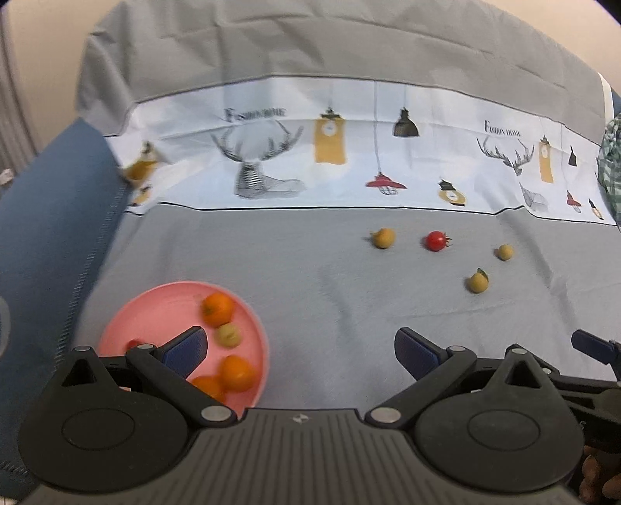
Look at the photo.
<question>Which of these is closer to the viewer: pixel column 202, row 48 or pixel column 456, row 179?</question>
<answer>pixel column 202, row 48</answer>
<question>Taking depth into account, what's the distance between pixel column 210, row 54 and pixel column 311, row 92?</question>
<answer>~21.3 cm</answer>
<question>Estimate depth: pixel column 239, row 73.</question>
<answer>~46.0 cm</answer>
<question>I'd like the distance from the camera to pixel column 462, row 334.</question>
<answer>~32.2 cm</answer>
